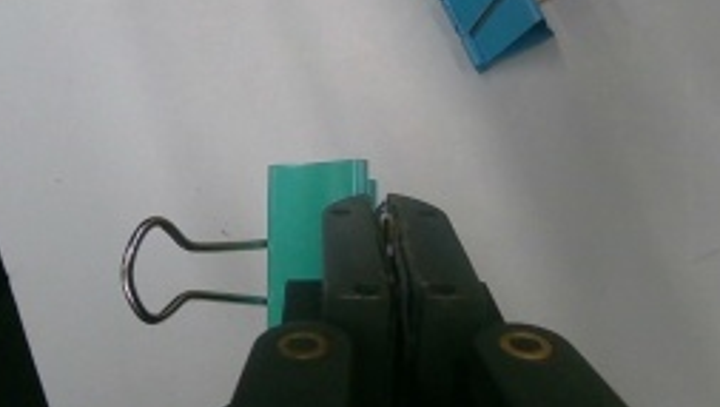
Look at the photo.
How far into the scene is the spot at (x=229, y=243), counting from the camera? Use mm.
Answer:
Roughly 205 mm from the viewpoint.
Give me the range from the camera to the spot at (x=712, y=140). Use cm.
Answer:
The spot at (x=712, y=140) sits about 20.2 cm away.
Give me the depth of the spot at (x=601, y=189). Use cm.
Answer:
Around 20.1 cm.
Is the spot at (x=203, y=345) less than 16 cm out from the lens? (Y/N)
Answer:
N
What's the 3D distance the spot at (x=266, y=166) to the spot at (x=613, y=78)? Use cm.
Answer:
About 11.8 cm apart.
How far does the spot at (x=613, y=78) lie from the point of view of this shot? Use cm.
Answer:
That's 20.8 cm.
